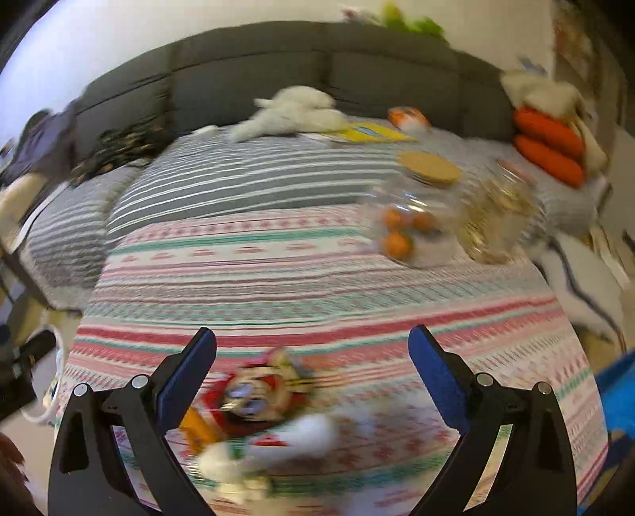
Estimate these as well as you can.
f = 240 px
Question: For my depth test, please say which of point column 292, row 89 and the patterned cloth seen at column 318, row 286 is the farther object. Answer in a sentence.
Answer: Ranking point column 292, row 89 and the patterned cloth seen at column 318, row 286 by depth, the farther comes out as point column 292, row 89.

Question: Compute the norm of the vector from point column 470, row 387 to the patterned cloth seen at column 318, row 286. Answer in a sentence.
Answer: As the crow flies, point column 470, row 387 to the patterned cloth seen at column 318, row 286 is 22.8 cm.

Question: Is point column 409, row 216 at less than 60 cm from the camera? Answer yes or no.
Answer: Yes.

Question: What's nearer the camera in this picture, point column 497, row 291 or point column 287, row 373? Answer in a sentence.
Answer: Between point column 287, row 373 and point column 497, row 291, the nearer to the camera turns out to be point column 287, row 373.

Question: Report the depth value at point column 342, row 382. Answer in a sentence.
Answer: The camera's distance to point column 342, row 382 comes out to 20.4 cm.

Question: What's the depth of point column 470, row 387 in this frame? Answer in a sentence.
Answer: The camera depth at point column 470, row 387 is 6.4 cm.

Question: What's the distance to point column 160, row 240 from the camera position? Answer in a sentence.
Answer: The camera depth at point column 160, row 240 is 33.9 cm.

